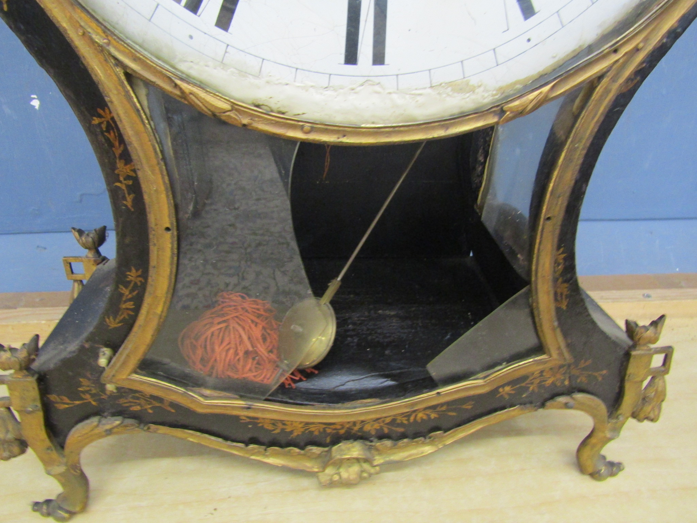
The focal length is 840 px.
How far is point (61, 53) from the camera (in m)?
0.326
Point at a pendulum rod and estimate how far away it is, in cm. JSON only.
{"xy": [365, 236], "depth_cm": 45.1}
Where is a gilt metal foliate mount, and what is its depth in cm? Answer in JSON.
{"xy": [86, 259], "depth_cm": 48.3}
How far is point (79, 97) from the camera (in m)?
0.334
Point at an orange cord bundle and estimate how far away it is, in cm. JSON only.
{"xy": [234, 339], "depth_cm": 40.0}
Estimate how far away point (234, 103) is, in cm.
32.2
